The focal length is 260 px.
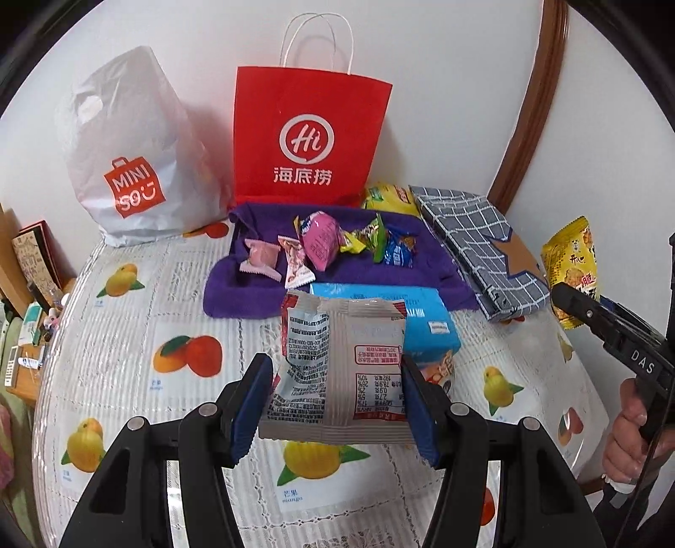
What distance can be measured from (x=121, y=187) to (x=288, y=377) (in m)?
0.391

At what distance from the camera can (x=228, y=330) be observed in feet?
0.902

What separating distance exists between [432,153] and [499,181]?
25.4cm

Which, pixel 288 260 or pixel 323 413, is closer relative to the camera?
pixel 323 413

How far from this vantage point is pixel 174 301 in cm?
28.5

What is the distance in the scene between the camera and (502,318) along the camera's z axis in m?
0.347

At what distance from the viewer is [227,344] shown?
0.263m

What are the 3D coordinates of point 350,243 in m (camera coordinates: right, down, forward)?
(0.025, -0.068, 0.357)

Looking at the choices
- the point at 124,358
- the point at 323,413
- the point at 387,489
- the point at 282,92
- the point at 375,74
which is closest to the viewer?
the point at 323,413

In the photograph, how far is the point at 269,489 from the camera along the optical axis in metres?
0.167

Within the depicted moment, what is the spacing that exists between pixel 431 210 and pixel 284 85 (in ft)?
1.104

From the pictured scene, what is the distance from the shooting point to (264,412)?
9.5 centimetres

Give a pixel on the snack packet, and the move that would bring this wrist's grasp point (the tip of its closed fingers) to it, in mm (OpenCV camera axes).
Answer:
[338, 367], offset (2, -5, -30)

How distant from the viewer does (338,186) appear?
1.364ft

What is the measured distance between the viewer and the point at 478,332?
33.5 centimetres

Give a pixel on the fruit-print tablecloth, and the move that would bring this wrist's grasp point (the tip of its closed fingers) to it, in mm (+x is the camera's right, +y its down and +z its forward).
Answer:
(127,337), offset (-246, 20, 104)

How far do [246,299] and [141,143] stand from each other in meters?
0.259

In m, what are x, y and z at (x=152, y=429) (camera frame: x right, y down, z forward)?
(-0.060, 0.045, 0.061)

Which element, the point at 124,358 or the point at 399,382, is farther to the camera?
the point at 124,358
